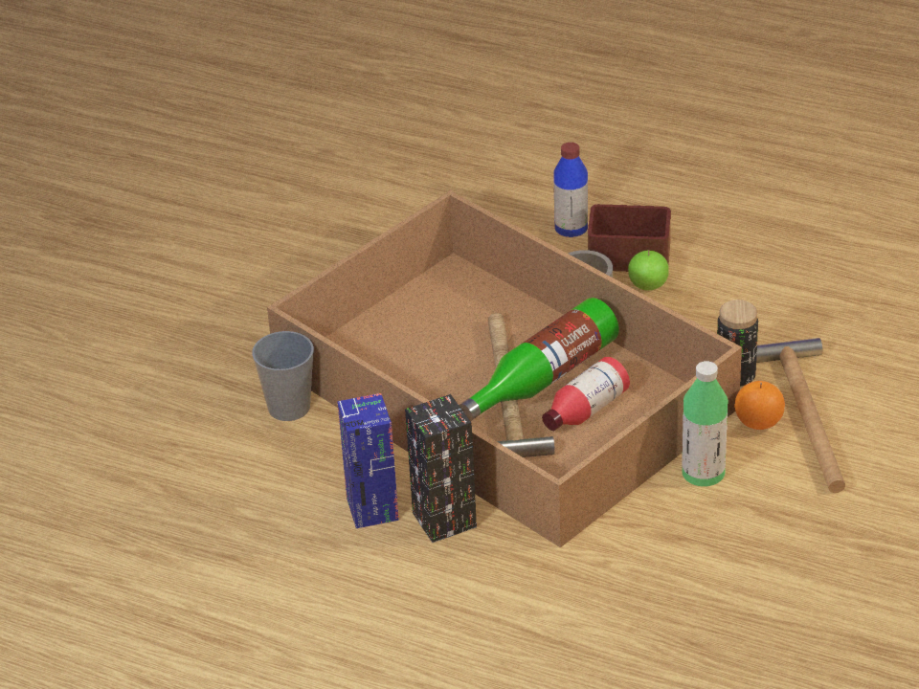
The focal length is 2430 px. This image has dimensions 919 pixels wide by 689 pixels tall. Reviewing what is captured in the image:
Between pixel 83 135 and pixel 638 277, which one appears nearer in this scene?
pixel 638 277

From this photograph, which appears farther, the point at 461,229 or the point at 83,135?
the point at 83,135

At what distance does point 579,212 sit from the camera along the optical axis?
3975 millimetres

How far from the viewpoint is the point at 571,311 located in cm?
370.4

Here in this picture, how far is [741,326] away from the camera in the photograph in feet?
11.86

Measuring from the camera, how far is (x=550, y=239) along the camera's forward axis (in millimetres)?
3999

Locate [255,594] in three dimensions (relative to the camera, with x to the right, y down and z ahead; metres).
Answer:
(-0.286, 0.350, 3.394)

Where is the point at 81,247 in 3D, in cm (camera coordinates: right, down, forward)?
(-62.7, -16.1, 403.4)

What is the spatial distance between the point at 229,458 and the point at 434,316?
1.444ft

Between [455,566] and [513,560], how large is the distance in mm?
83

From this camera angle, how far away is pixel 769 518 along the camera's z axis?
347.1cm

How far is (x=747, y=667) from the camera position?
325.2 cm

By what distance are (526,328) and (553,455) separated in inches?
11.85

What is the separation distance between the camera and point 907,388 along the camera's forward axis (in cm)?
367.7

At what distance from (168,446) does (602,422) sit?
65.1cm

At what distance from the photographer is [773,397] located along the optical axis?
3.58 metres

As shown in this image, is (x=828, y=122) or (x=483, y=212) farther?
(x=828, y=122)

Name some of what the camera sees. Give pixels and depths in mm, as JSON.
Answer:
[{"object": "box", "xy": [369, 460], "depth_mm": 3412}, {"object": "bottle", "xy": [587, 393], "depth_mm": 3609}]
